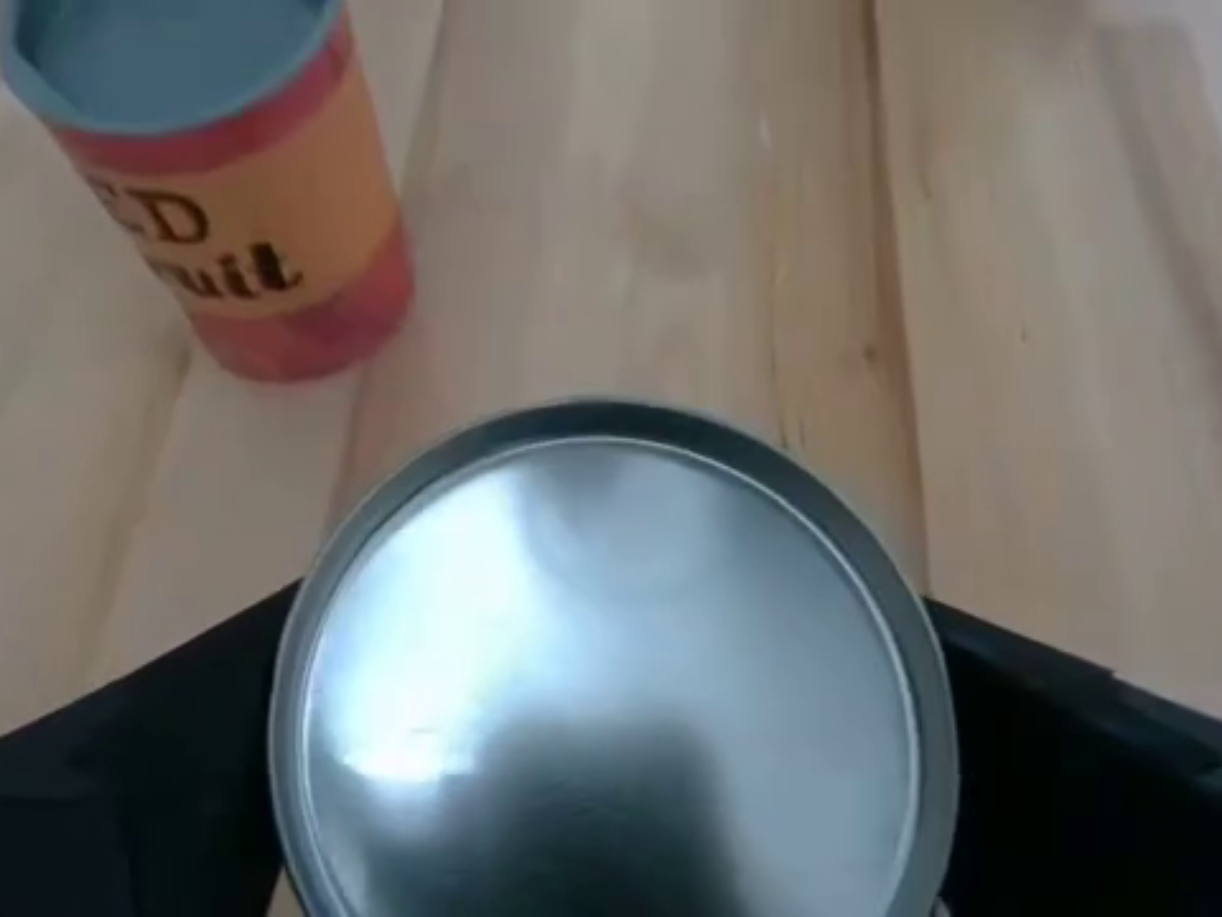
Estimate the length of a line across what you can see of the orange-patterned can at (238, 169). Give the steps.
Actual size ≈ 5.6 cm
Endpoints: (103, 204), (377, 134)
Size in the image = √((377 − 103)² + (204 − 134)²) = 283 px
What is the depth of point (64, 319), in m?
0.226
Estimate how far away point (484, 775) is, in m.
0.080
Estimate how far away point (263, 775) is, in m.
0.082
